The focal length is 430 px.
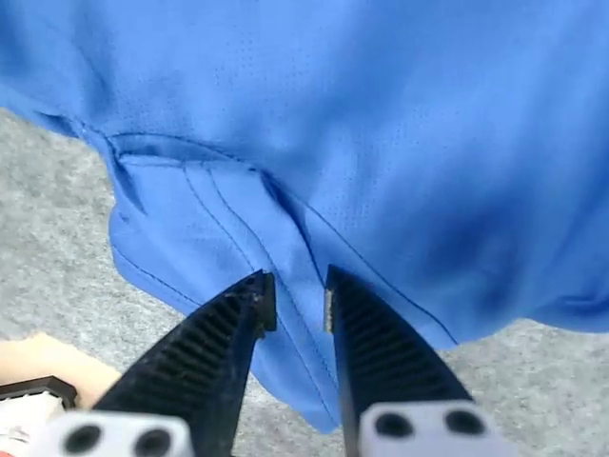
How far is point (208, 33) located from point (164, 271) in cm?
7.8

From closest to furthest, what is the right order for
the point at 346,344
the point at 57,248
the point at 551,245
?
the point at 346,344, the point at 551,245, the point at 57,248

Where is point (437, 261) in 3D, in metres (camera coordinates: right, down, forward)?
(0.043, 0.012, 0.135)

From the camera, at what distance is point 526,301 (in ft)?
0.445

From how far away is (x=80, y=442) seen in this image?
7.2 cm

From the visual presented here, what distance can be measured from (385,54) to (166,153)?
0.067 meters

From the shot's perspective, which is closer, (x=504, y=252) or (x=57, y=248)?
(x=504, y=252)

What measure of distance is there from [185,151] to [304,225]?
0.136 feet

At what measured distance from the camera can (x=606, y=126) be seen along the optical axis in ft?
0.366

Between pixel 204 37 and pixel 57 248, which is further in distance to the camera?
pixel 57 248

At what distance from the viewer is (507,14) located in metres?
0.102

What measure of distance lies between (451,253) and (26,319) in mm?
180

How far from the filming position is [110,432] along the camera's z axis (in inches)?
2.88

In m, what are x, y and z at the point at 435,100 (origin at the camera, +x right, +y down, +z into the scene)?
(0.036, -0.033, 0.116)

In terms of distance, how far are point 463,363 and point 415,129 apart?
105 millimetres

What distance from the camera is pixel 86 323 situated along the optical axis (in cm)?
18.8

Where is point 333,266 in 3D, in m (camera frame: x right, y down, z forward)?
(0.011, 0.013, 0.137)

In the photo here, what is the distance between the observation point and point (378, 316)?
10.9cm

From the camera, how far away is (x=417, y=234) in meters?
0.131

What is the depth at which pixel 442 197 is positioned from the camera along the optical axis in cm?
12.5

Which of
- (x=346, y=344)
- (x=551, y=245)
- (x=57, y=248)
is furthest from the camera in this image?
(x=57, y=248)

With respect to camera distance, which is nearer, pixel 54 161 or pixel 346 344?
pixel 346 344

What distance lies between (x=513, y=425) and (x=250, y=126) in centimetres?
17.5
